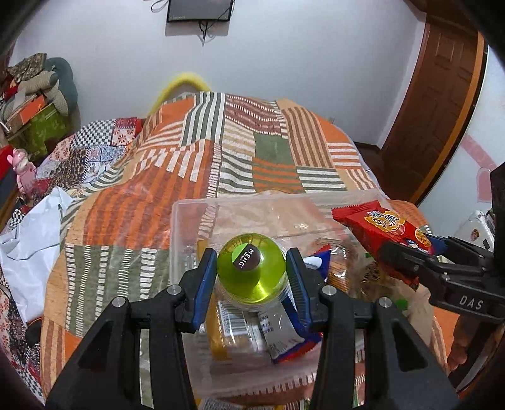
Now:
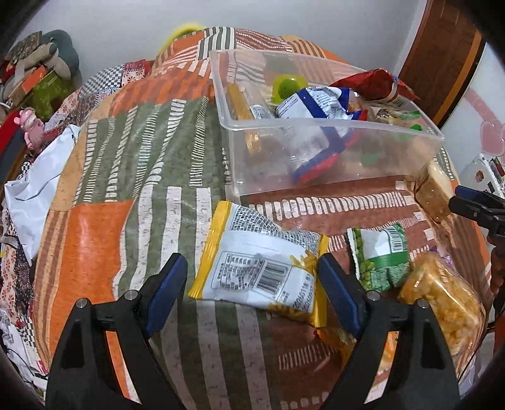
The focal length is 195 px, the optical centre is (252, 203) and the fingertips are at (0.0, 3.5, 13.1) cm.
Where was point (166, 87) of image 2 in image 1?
[136, 220]
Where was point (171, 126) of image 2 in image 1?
[143, 284]
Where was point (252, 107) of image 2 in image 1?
[220, 301]
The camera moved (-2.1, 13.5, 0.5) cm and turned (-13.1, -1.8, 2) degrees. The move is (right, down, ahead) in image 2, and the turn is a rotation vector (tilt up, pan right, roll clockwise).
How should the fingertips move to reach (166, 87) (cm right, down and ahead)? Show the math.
In image 1: (136, 220)
Lens distortion: too large to triangulate
Estimated depth ≈ 21.0 cm
Right of the camera ≈ -11.7 cm
Down from the camera ≈ -15.8 cm
Offset = (right, down, depth) - fingertips = (-11.7, -15.8, 21.0) - (0.0, 3.5, 13.1) = (-11.7, -19.3, 7.9) cm
Between the fingers? no
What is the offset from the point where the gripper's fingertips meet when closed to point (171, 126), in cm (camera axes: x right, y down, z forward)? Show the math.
In image 1: (143, 284)
Lens distortion: too large to triangulate
Estimated depth ≈ 18.2 cm
Right of the camera ≈ -8.7 cm
Down from the camera ≈ -8.3 cm
Offset = (right, down, depth) - fingertips = (-8.7, -8.3, 18.2) - (0.0, 3.5, 13.1) = (-8.7, -11.8, 5.1) cm
Between the fingers? no
